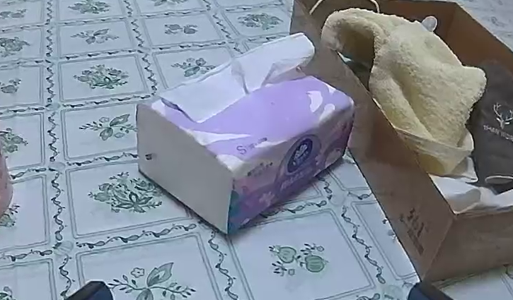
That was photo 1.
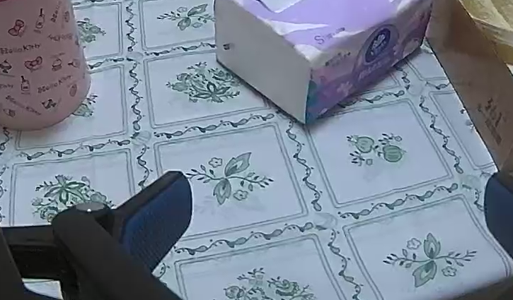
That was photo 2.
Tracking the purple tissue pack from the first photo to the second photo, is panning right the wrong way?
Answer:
No.
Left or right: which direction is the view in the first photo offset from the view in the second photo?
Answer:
Right.
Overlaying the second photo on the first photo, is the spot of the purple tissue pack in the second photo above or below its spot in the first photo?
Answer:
Above.
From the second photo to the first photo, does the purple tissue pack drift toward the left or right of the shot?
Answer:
Left.
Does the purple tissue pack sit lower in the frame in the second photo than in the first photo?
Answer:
No.
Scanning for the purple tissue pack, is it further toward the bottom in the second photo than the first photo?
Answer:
No.
